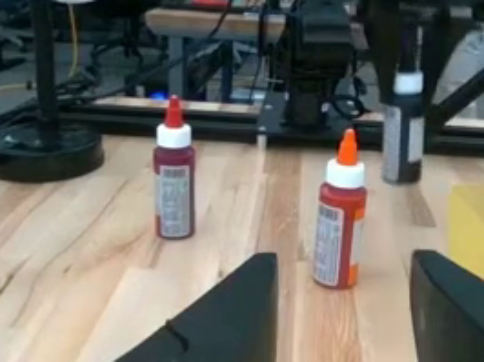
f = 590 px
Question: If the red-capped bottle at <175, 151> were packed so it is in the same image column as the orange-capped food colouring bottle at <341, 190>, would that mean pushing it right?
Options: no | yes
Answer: yes

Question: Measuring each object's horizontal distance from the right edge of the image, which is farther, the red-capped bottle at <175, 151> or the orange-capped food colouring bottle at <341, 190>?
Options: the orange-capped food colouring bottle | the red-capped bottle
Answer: the red-capped bottle

